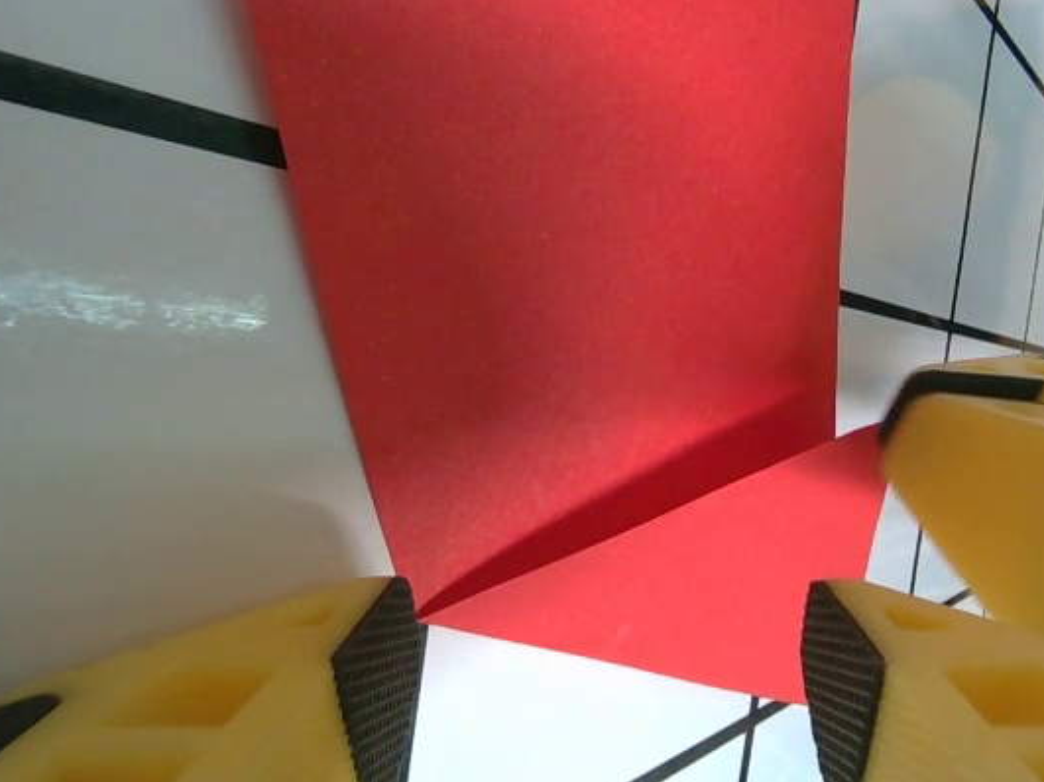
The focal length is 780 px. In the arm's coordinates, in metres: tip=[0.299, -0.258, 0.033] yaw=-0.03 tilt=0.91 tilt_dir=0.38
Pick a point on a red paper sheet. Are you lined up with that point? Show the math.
Red paper sheet: pixel (555, 75)
Spot straight below the gripper: (476, 557)
Error right in the picture ≈ 0.015 m
Error up in the picture ≈ 0.067 m
Picture right, in the arm's axes = (cos(yaw), sin(yaw)) = (cos(-0.03), sin(-0.03)) = (1.000, -0.030)
Picture up, in the arm's axes = (-sin(yaw), cos(yaw)) = (0.030, 1.000)
Move = error right × picture right + error up × picture up = 0.015 × (1.000, -0.030) + 0.067 × (0.030, 1.000) = (0.017, 0.067) m
Target = tip + move = (0.299, -0.258) + (0.017, 0.067) = (0.316, -0.191) m
Length of the move = √(0.017² + 0.067²) = 0.069 m
Lined up (within 0.02 m)? 0.069 ≥ 0.02, so no
